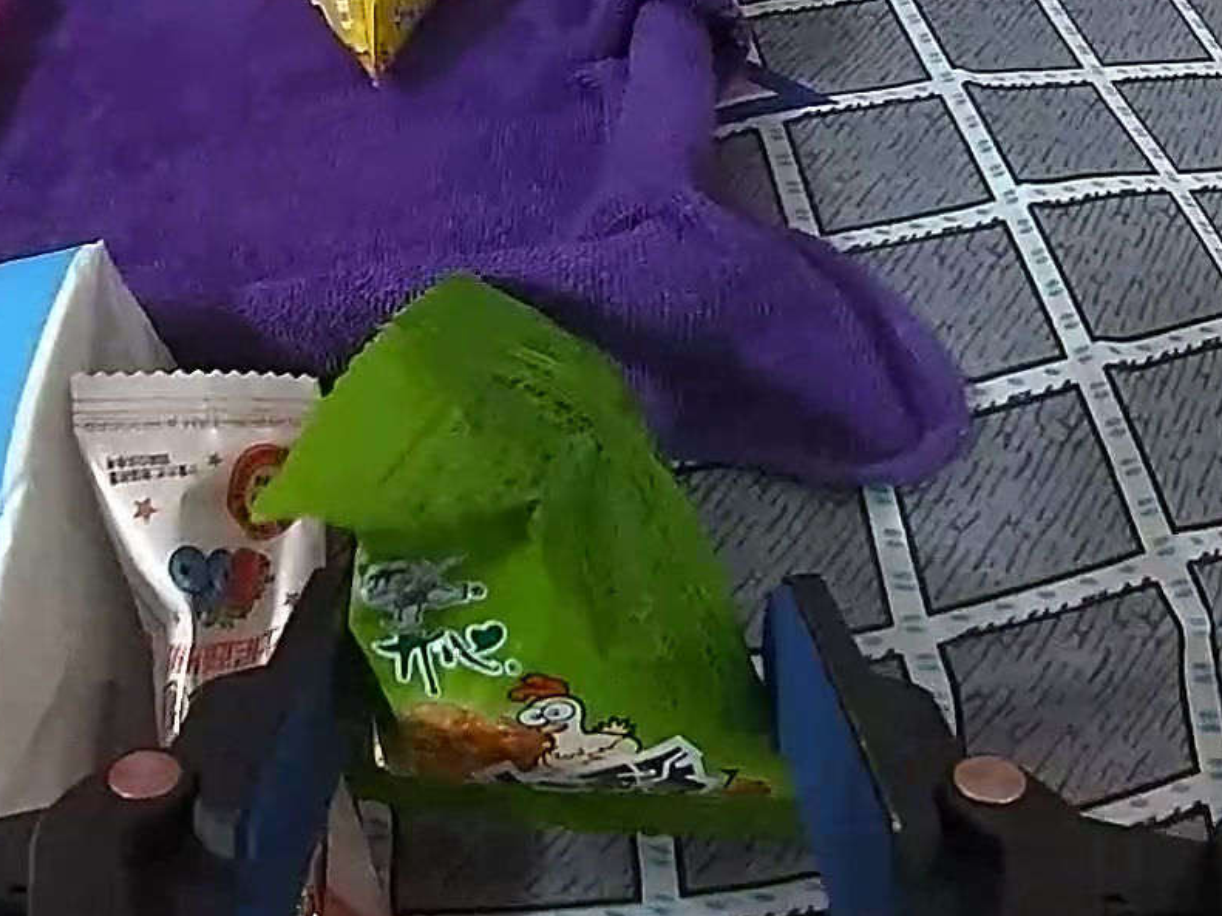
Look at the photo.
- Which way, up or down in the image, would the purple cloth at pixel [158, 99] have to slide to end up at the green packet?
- down
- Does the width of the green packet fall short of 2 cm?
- no
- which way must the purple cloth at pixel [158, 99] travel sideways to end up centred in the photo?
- right
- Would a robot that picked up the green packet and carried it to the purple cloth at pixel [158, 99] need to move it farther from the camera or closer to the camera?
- farther
